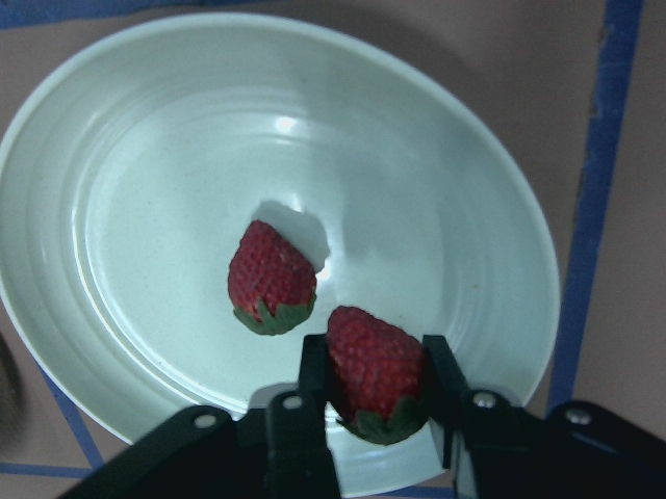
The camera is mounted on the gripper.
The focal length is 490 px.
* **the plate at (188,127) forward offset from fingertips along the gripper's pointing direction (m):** 0.02
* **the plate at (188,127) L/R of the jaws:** left
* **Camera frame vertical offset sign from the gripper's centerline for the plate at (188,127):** up
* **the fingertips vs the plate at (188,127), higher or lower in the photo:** lower
